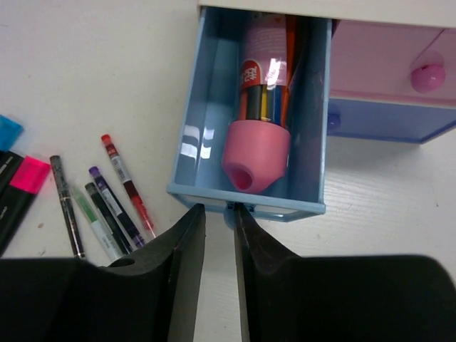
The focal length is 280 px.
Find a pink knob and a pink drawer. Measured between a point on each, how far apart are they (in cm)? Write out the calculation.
Pink knob: pixel (428, 78), depth ≈ 18.4 cm
Pink drawer: pixel (375, 57), depth ≈ 18.0 cm
Offset in the image plane ≈ 3.9 cm
Depth offset = 18.4 - 18.0 = 0.4 cm
Straight-line distance = sqrt(offset in the image plane^2 + depth offset^2) = sqrt(3.9^2 + 0.4^2) = 3.9 cm
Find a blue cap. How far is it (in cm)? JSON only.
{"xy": [10, 128], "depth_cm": 28.7}
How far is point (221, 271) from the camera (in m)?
0.27
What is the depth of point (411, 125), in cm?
27.0
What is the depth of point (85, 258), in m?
0.27
